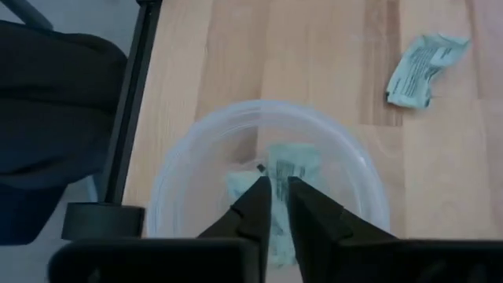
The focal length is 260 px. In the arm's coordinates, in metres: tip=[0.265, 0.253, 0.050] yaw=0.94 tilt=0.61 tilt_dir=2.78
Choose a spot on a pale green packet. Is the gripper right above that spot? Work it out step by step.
Pale green packet: pixel (435, 51)
Going straight down, the gripper lands at: (285, 193)
Gap right in the picture ≈ 0.098 m
Gap up in the picture ≈ 0.088 m
Picture right, in the arm's axes = (cos(yaw), sin(yaw)) = (cos(0.94), sin(0.94)) = (0.590, 0.808)
Picture up, in the arm's axes = (-sin(yaw), cos(yaw)) = (-0.808, 0.590)
Move = gap right × picture right + gap up × picture up = 0.098 × (0.590, 0.808) + 0.088 × (-0.808, 0.590) = (-0.013, 0.131) m
Target = tip + move = (0.265, 0.253) + (-0.013, 0.131) = (0.252, 0.384) m
Distance to move = √((-0.013)² + 0.131²) = 0.132 m
Lined up (within 0.02 m)? 0.132 ≥ 0.02, so no
